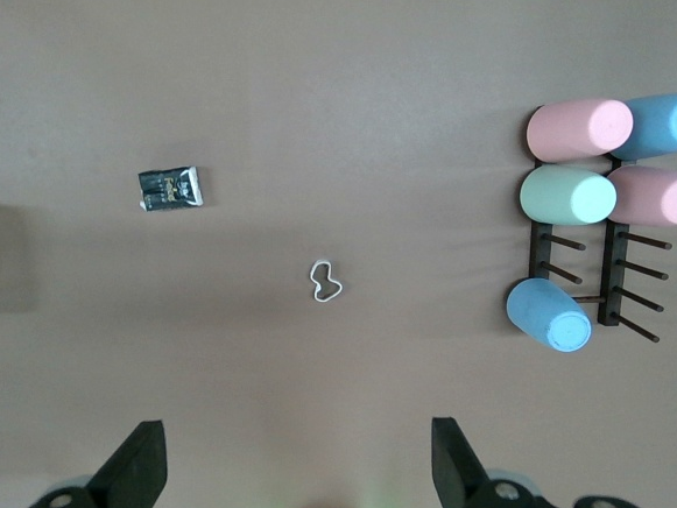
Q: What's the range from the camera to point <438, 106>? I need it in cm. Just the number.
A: 59.6
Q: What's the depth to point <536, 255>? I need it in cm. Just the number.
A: 62.3
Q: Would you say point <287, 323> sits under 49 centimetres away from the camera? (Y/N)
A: N.
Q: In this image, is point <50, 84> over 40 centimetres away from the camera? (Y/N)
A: Y.
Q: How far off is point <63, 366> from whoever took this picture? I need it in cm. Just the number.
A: 66.6
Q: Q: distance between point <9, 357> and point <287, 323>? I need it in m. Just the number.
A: 0.426
